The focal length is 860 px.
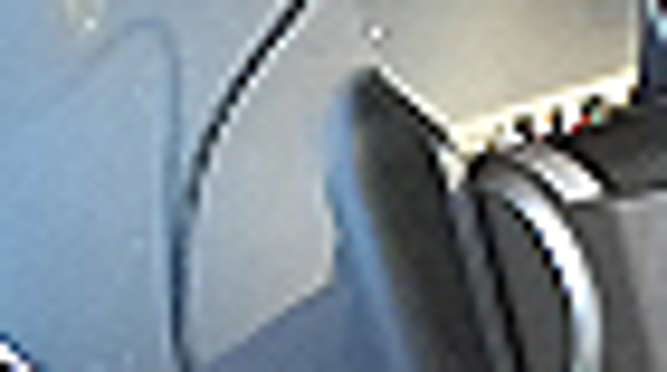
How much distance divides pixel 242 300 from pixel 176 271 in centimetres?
3.4

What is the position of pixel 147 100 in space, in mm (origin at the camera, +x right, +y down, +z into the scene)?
(-88, -41, 403)

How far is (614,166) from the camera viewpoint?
37.3 cm

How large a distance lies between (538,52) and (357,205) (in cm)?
15.3

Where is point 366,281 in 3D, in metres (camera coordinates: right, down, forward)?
(0.015, 0.047, 0.421)

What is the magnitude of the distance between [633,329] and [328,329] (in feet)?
0.442

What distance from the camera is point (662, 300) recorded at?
0.330 meters

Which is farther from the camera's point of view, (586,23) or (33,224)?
(586,23)

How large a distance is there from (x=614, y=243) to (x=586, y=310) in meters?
0.032

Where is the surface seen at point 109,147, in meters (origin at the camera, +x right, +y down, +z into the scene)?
(-0.104, -0.018, 0.392)

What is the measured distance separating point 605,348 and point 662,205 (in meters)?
0.066

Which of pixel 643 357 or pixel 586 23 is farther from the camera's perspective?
pixel 586 23

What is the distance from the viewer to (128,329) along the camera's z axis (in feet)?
1.244

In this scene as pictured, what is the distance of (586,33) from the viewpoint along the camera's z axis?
0.522 metres

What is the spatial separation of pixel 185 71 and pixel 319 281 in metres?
0.119

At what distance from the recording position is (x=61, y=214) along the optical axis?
37.9 centimetres

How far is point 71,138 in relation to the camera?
0.387 metres

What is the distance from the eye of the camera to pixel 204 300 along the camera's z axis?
15.48 inches

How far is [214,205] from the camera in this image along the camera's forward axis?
1.324ft

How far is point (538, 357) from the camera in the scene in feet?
1.262
